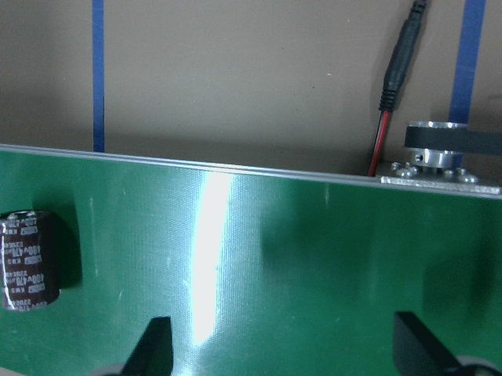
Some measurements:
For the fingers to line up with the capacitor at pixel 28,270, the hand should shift 0.131 m to the left.
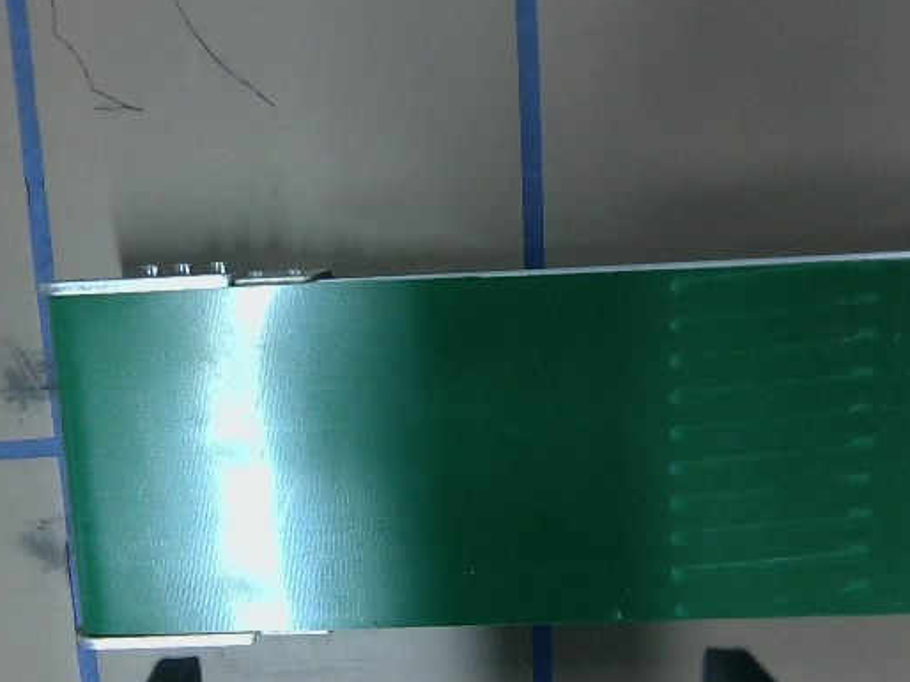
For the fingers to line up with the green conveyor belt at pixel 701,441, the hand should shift 0.121 m to the right.
